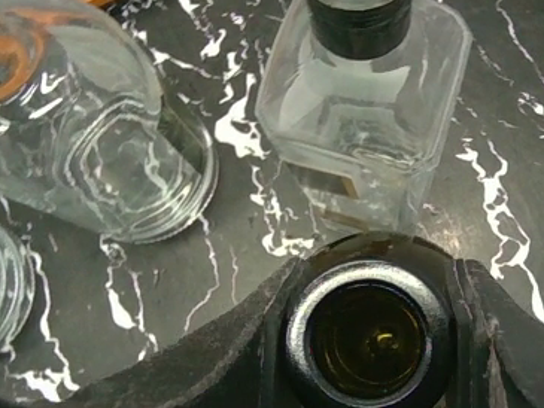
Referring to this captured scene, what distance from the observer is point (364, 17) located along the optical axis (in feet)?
0.519

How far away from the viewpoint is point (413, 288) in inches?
4.45

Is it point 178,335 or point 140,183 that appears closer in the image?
point 140,183

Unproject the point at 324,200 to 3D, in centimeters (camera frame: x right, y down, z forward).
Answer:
(2.6, -0.2, 31.1)

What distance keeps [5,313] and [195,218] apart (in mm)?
116

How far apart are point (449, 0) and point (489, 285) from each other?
354mm

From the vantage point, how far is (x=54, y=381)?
41.6cm

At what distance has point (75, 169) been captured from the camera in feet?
1.027

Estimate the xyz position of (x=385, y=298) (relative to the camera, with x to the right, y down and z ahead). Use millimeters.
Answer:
(20, 17, 115)

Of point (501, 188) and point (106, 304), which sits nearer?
point (501, 188)

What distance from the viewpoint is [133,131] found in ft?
0.996

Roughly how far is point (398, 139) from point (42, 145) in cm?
16.0

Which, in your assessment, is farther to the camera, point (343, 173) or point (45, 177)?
point (45, 177)

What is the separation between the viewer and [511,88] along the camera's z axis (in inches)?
15.93

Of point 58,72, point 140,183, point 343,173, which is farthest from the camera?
point 140,183

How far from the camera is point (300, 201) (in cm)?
41.4

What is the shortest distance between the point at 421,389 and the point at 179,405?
2.24 inches

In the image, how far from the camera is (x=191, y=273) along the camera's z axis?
416 mm

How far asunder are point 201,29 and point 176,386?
397 mm

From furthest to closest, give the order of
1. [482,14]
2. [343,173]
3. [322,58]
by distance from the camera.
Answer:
[482,14]
[343,173]
[322,58]

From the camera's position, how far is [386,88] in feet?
0.637

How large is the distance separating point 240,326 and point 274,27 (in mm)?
366

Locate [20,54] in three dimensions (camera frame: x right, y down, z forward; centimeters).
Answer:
(-9.1, -5.6, 26.6)
